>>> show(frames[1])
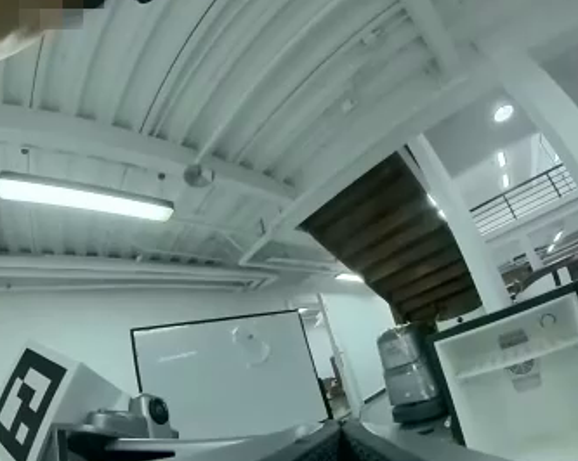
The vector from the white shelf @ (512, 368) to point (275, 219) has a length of 2.3 m.
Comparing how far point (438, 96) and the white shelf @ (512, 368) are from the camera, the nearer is the white shelf @ (512, 368).
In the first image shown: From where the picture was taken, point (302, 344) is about 1.9 m away.
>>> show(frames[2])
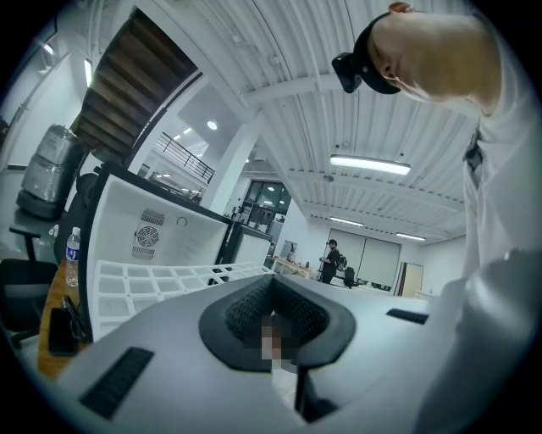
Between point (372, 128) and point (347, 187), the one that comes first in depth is point (372, 128).
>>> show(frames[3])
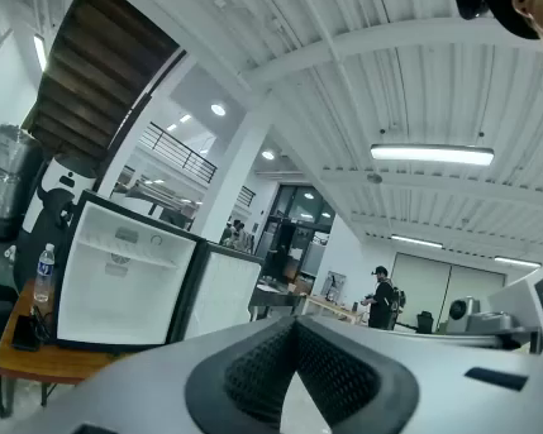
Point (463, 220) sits 2.5 m from the camera.
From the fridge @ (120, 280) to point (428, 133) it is 2.6 m.
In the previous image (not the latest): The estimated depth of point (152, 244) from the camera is 0.4 m.
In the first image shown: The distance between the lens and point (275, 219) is 2.7 m.
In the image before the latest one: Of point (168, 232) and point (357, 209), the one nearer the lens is point (168, 232).
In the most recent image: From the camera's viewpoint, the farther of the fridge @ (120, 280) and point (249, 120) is point (249, 120).
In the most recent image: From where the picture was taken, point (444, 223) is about 2.9 m away.
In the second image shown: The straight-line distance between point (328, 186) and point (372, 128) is 1.7 m.
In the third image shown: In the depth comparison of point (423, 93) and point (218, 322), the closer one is point (218, 322).
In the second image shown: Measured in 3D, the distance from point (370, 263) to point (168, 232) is 6.3 m.
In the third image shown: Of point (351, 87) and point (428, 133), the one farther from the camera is point (428, 133).
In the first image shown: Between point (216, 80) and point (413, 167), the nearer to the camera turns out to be point (216, 80).
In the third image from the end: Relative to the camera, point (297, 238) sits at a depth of 3.0 m.
